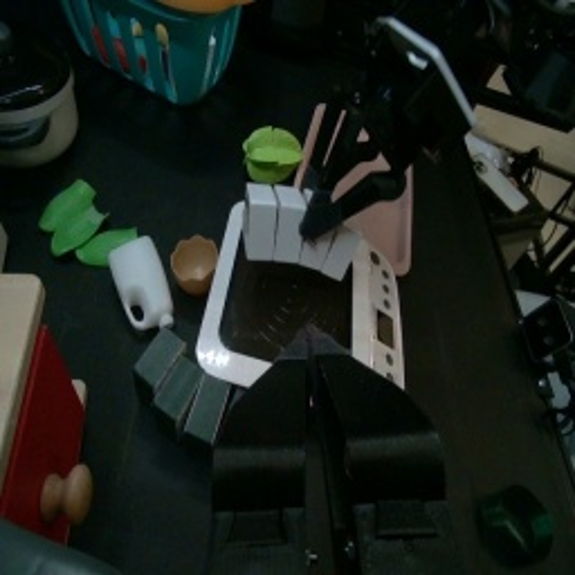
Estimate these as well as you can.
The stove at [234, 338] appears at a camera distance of 30 centimetres.
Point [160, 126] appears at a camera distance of 45 centimetres.
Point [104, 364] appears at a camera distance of 30 centimetres.
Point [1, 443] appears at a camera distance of 15 centimetres.
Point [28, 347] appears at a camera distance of 18 centimetres.
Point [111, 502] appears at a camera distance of 25 centimetres.
